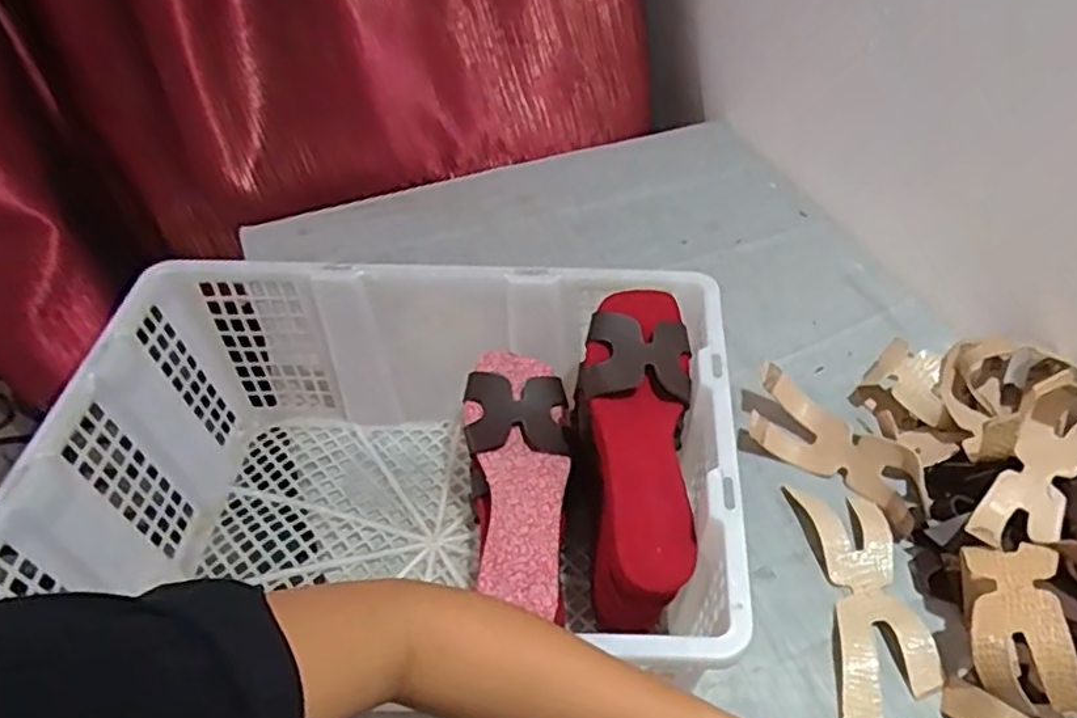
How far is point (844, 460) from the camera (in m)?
0.680
